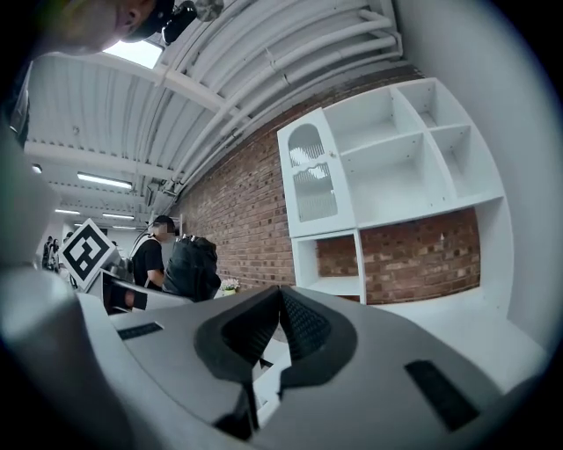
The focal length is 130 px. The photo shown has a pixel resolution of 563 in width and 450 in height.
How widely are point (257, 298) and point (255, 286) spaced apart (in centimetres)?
116.8

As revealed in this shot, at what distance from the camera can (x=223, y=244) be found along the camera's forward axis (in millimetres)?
1417

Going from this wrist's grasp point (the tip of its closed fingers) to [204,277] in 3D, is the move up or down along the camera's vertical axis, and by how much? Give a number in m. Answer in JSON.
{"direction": "down", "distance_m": 0.022}

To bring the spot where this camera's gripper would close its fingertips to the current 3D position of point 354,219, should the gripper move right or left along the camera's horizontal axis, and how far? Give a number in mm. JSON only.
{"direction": "right", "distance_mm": 265}

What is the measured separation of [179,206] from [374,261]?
360.8 cm

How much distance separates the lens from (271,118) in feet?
3.690

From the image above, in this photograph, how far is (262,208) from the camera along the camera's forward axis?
1.124m

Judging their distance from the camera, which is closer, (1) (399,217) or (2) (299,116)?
(1) (399,217)

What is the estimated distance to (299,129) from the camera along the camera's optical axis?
24.50 inches

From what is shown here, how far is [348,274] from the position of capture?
2.321 ft

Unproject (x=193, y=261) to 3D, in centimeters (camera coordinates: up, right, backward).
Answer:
(-5.3, -12.2, -15.4)

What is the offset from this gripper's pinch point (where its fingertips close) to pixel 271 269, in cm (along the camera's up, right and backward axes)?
(-32.6, -9.5, -91.9)

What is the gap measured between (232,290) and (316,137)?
54.67 inches

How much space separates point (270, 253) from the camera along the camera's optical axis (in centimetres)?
104.3

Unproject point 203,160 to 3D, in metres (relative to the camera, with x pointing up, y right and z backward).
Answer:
(0.863, -1.123, -1.596)

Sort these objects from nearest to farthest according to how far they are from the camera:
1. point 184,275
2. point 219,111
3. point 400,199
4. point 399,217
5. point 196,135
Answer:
point 184,275, point 399,217, point 400,199, point 219,111, point 196,135

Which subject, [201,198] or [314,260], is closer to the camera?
[314,260]

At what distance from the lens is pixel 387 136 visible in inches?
21.73

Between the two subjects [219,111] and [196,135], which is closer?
[219,111]

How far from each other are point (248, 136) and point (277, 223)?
1.087 metres

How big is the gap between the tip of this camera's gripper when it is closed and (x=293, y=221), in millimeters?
502

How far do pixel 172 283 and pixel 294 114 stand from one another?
4.471 ft

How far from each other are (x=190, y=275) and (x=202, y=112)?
186.8cm

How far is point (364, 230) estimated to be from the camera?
68.3cm

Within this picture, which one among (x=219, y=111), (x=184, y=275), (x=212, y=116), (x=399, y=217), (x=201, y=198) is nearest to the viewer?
(x=184, y=275)

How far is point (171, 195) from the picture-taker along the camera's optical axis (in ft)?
7.635

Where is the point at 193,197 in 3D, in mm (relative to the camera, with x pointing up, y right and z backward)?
(438, -1590, -2068)
